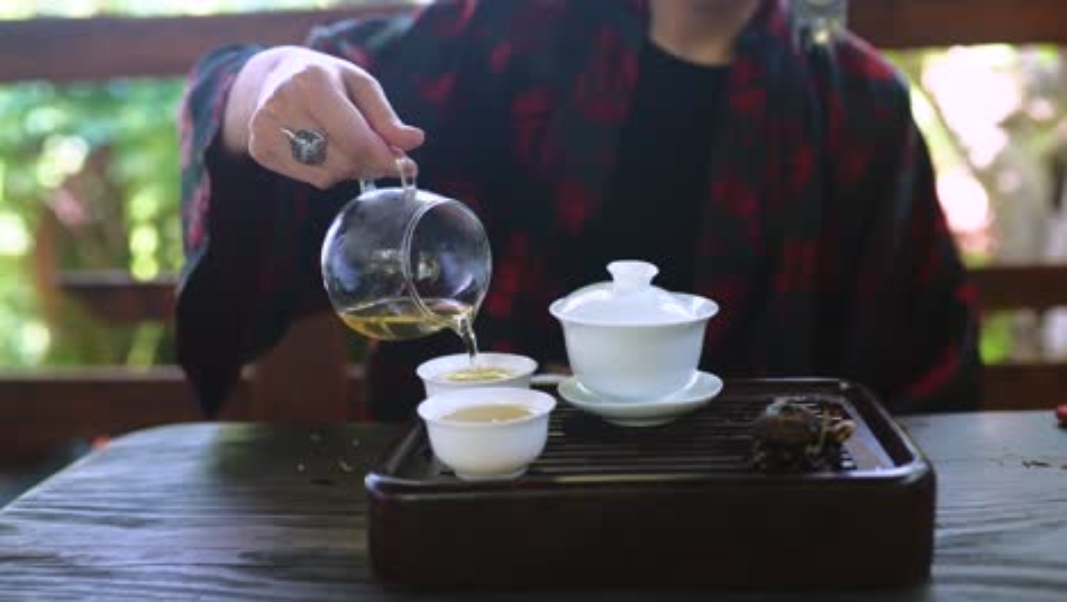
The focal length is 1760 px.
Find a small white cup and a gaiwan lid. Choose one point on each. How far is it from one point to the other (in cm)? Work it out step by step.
Small white cup: pixel (489, 436), depth: about 104.1 cm
Gaiwan lid: pixel (632, 299), depth: about 112.2 cm
Difference in the image plane: about 12.1 cm
Depth difference = 112.2 - 104.1 = 8.1 cm
Straight-line distance = sqrt(difference in the image plane^2 + depth difference^2) = sqrt(12.1^2 + 8.1^2) = 14.6 cm
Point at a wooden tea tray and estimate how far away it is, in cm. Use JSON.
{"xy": [664, 507], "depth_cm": 102.3}
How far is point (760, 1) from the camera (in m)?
1.631
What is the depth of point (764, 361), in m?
1.548
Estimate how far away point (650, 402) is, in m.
1.131
